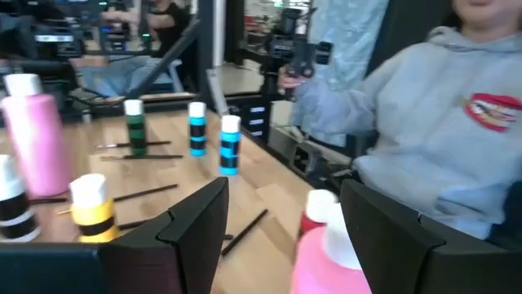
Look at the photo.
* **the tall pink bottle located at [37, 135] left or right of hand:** Left
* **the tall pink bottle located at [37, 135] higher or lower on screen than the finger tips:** Higher
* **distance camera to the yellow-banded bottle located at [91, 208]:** 0.240 meters
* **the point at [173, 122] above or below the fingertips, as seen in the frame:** Above
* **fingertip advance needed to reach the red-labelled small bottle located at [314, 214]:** 0.118 meters
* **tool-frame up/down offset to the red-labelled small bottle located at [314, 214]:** Down: 0.088 meters
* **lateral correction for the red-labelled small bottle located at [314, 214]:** Right: 0.038 meters
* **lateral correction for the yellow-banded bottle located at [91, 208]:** Left
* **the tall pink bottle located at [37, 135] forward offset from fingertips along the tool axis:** 0.219 meters
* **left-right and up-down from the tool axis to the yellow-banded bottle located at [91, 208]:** Left: 0.167 meters and down: 0.078 meters
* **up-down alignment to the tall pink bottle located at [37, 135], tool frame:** Down: 0.040 meters
